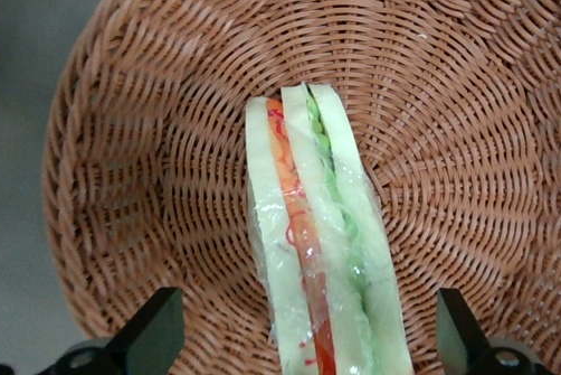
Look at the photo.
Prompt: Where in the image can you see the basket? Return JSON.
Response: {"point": [509, 105]}

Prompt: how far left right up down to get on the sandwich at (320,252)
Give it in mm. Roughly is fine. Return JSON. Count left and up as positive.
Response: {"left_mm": -2, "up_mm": 14}

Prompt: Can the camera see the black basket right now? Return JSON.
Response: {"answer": false}

